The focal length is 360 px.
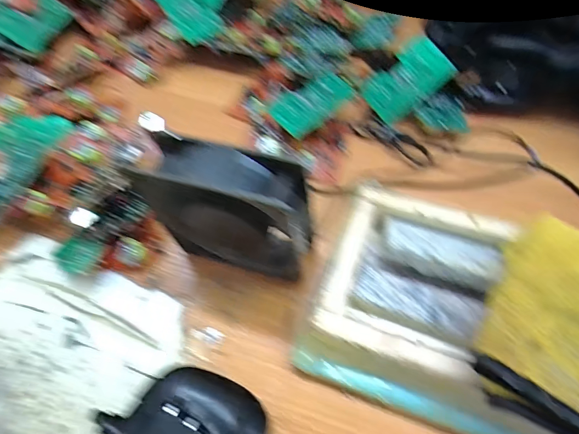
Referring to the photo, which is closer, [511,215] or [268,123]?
[511,215]

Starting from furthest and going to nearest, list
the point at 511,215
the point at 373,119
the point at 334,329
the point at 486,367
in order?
the point at 373,119
the point at 511,215
the point at 334,329
the point at 486,367

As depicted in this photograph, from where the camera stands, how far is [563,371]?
0.681 ft

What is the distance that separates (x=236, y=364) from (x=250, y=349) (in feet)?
0.049

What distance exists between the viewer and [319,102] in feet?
1.279

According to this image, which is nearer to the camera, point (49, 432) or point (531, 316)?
point (531, 316)

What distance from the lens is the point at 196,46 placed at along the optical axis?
466 mm

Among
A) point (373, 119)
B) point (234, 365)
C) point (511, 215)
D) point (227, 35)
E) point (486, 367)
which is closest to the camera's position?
point (486, 367)

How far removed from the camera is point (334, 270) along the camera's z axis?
0.278 meters

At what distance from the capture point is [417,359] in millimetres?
236

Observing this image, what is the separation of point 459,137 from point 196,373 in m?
0.346

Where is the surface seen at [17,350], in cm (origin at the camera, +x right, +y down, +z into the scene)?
(-21.7, 10.8, 30.8)

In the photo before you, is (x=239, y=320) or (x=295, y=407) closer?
(x=295, y=407)

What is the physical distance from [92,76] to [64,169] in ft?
0.589

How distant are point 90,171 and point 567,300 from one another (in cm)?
41.1

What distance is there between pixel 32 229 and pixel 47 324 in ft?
0.315

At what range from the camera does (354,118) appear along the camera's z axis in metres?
0.404

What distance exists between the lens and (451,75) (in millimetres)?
380

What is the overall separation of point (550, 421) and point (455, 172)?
23.5 centimetres

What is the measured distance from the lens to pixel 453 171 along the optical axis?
0.366 meters

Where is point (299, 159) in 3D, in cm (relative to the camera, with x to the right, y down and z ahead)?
(1.1, -5.9, 37.0)

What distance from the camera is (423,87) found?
0.389 metres

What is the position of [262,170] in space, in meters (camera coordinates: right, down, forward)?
(-0.017, -0.031, 0.244)
